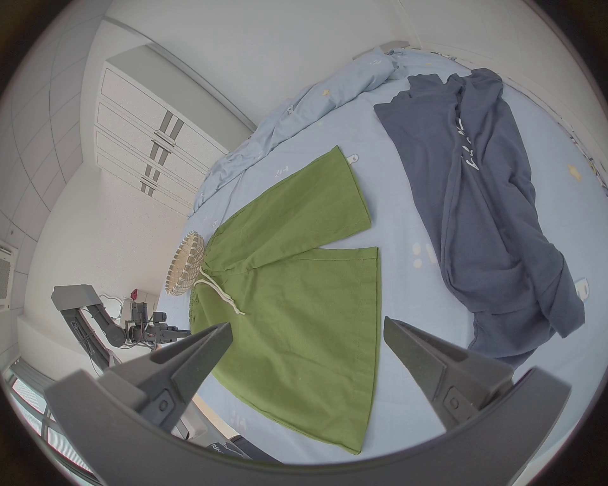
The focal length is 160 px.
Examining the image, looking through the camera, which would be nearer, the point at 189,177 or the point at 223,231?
the point at 223,231

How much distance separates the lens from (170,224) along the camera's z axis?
2.13 metres

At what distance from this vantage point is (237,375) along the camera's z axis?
229 millimetres

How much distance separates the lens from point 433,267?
6.17 inches

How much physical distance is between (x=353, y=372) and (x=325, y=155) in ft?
1.41

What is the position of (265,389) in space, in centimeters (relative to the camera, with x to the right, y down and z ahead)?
(-5.7, 22.3, 19.4)

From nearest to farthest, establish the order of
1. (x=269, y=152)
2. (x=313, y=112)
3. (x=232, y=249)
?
(x=232, y=249), (x=313, y=112), (x=269, y=152)

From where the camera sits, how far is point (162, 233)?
210.9cm

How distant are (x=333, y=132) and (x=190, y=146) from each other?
4.618 feet

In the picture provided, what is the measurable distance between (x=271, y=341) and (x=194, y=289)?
32.2 cm

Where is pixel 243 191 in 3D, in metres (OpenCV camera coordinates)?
(-0.237, -0.201, 0.608)

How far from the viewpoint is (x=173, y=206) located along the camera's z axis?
6.244 ft

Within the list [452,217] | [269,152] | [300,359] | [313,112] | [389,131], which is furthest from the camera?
[269,152]

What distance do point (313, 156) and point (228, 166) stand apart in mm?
627

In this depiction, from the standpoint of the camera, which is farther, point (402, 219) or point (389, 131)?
point (389, 131)

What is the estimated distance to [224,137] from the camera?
1194mm

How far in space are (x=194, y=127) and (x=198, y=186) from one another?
748mm

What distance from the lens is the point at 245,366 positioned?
0.24 metres

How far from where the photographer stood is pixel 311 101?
19.94 inches

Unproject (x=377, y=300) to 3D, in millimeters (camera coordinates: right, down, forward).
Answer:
(90, 70, 180)

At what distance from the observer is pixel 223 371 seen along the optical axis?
24.3cm

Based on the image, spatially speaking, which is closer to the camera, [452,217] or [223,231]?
[452,217]

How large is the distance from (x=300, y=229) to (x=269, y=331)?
7.10 inches
